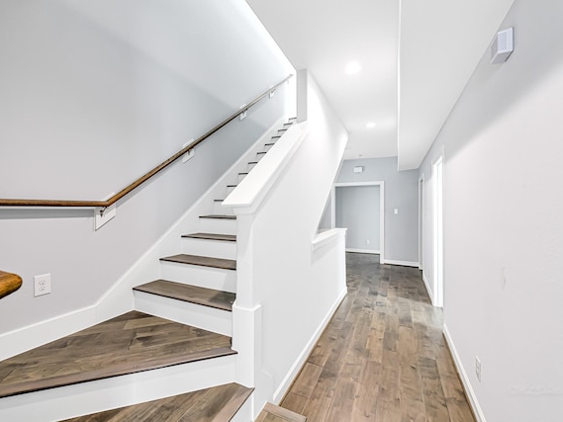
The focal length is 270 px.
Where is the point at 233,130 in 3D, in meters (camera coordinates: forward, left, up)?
(3.00, 0.56, 0.91)

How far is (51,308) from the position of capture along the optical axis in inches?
56.5

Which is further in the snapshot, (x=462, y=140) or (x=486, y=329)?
(x=462, y=140)

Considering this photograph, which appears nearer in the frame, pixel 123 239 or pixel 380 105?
pixel 123 239

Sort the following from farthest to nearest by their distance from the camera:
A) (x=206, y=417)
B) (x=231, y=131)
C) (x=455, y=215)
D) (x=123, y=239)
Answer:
(x=231, y=131) > (x=455, y=215) > (x=123, y=239) > (x=206, y=417)

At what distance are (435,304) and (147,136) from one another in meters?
3.80

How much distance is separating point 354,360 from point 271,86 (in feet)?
11.7

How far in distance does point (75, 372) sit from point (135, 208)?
1.05 metres

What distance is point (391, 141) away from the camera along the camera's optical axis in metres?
4.79

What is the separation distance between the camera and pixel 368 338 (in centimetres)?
261

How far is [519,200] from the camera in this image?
1.15 metres

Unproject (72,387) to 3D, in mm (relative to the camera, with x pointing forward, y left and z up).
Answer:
(1097, 885, -749)

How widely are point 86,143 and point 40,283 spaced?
83cm

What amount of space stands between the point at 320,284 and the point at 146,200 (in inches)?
68.2

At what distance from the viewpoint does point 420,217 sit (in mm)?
5651

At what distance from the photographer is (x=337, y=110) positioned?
3172 mm

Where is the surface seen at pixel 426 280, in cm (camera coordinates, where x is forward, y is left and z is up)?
(432, -231, -110)

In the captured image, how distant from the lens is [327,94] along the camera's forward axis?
276 centimetres

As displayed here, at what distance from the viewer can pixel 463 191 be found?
2.02m

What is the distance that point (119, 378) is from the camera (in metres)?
1.17

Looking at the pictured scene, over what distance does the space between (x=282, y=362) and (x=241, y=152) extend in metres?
2.24

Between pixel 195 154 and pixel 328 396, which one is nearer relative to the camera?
pixel 328 396

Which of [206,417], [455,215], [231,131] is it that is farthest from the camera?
[231,131]
